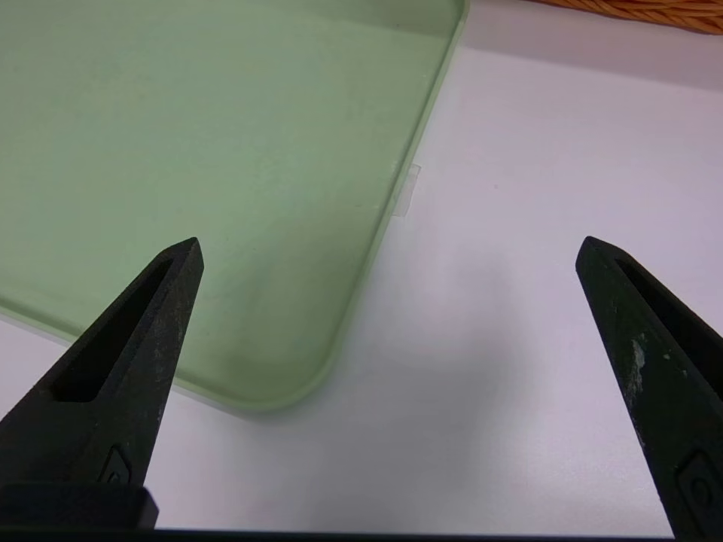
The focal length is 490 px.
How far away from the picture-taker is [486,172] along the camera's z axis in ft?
0.797

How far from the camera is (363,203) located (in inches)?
9.44

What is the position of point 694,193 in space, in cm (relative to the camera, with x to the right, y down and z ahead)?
(15.4, -3.6, 22.9)

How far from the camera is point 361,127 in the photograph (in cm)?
25.8

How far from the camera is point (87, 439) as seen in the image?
0.210 ft

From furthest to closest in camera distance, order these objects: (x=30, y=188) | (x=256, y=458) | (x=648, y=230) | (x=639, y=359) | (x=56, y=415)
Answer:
(x=30, y=188) > (x=648, y=230) > (x=256, y=458) > (x=639, y=359) > (x=56, y=415)

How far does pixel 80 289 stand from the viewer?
0.234 metres

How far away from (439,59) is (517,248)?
12.0 centimetres

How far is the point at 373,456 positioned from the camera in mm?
194

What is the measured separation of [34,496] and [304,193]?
7.96 inches

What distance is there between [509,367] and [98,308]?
0.190 metres

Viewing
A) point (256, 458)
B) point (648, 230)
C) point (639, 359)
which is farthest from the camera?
point (648, 230)

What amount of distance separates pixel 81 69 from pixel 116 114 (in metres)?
0.049

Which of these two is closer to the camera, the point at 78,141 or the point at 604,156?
the point at 604,156

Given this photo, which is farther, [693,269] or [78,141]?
[78,141]

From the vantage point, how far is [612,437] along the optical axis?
0.190 m

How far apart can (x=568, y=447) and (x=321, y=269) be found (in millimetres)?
126

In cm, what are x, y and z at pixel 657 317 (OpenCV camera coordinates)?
(5.4, 0.8, 9.1)

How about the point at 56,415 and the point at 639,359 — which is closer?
the point at 56,415

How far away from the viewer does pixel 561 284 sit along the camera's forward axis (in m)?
0.217

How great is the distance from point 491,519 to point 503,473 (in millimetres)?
17

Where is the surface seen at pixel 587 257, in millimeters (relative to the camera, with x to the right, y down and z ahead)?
(52, -3, 115)

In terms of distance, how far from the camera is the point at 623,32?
0.892 feet
